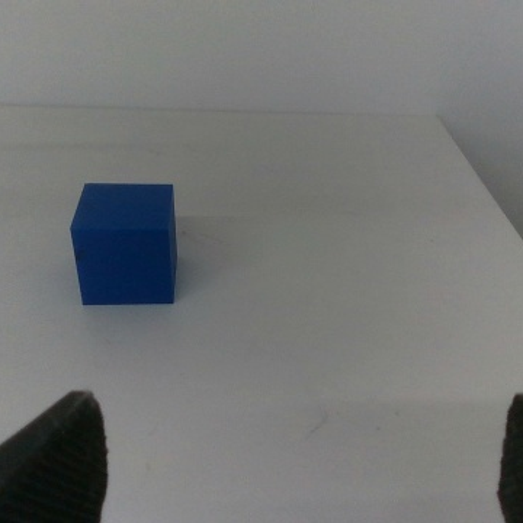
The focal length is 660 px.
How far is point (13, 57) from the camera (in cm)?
59.9
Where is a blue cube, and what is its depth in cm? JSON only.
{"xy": [122, 230], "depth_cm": 35.2}
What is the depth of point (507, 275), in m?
0.43
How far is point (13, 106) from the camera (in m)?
0.62
